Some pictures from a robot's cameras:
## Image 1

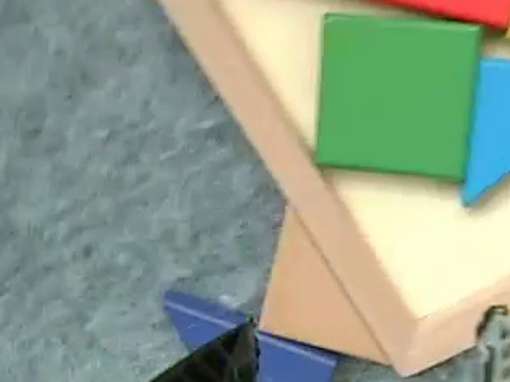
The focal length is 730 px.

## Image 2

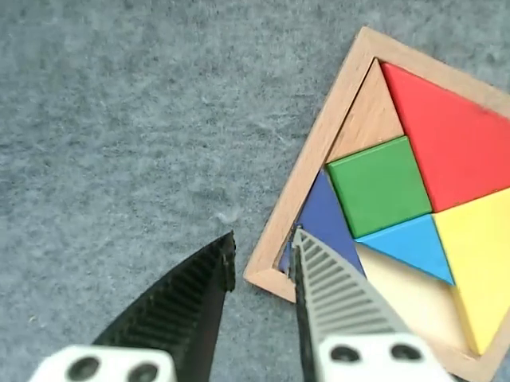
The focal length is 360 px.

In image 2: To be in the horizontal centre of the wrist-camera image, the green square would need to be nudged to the left.
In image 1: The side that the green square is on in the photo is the right.
